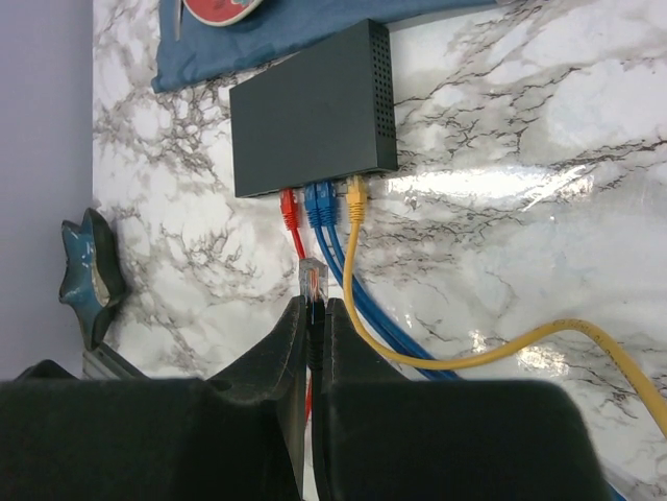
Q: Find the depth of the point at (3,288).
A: 62.8 centimeters, roughly.
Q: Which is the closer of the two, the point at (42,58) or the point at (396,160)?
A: The point at (396,160) sits closer.
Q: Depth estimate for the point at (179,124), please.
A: Close to 47.7 centimeters.
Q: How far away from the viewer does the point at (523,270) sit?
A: That's 23.5 centimeters.
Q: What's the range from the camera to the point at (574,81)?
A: The point at (574,81) sits about 21.3 centimeters away.
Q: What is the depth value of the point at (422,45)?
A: Estimated at 26.9 centimeters.
